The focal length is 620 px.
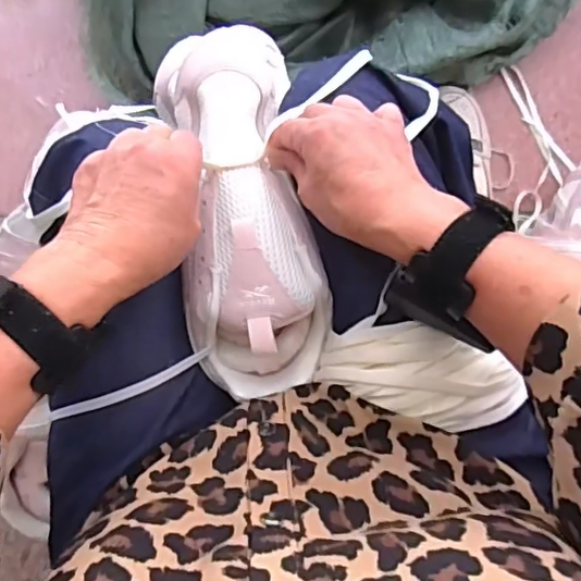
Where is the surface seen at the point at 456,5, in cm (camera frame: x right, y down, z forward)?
(21.2, -36.6, 78.2)

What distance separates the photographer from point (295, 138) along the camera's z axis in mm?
369

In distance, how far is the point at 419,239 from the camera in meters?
0.317

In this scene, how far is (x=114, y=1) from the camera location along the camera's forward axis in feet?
2.276

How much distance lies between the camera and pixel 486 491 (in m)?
0.371

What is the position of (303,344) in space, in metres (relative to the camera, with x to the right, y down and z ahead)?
(0.008, 0.038, 0.450)

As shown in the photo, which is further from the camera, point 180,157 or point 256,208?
point 256,208

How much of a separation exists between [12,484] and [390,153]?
18.20 inches

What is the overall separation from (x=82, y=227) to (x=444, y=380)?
0.761 feet

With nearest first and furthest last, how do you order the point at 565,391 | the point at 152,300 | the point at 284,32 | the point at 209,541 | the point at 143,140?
the point at 565,391 < the point at 209,541 < the point at 143,140 < the point at 152,300 < the point at 284,32

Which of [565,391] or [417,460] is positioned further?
[417,460]

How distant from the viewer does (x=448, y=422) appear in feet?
1.302

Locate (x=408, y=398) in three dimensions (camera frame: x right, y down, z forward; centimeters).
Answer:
(7.2, 6.6, 39.4)

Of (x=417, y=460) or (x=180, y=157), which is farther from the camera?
(x=417, y=460)

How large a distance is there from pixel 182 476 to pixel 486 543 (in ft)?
0.554

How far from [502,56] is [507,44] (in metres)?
0.025

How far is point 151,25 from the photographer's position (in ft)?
2.321

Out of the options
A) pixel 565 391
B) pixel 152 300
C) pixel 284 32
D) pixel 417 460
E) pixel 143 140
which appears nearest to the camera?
pixel 565 391

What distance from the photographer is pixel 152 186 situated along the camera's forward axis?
324 millimetres

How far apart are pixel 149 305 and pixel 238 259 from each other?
75 mm

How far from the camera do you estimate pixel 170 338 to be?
423mm

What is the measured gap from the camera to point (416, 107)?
0.443m

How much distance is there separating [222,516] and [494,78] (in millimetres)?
715
